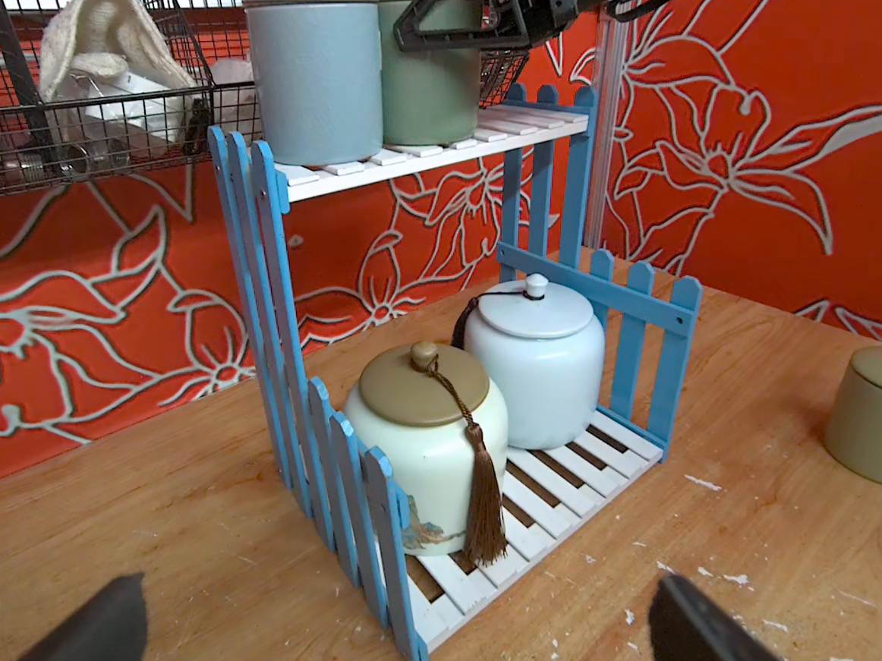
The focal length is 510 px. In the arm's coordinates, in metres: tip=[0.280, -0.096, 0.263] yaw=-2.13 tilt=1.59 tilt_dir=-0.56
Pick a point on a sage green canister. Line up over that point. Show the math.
Sage green canister: pixel (422, 91)
Spot straight below the gripper: below the image
Gap right in the image ≈ 0.025 m
Gap up in the image ≈ 0.287 m
Image right, in the arm's axes = (cos(yaw), sin(yaw)) = (cos(-2.13), sin(-2.13)) = (-0.531, -0.848)
Image up, in the arm's axes = (-sin(yaw), cos(yaw)) = (0.848, -0.531)
Move = gap right × image right + gap up × image up = 0.025 × (-0.531, -0.848) + 0.287 × (0.848, -0.531) = (0.230, -0.174) m
Goal = tip + move = (0.280, -0.096) + (0.230, -0.174) = (0.510, -0.270) m
Distance to move = √(0.230² + (-0.174)²) = 0.288 m
Lined up before moving (within 0.02 m)? 0.288 ≥ 0.02, so no
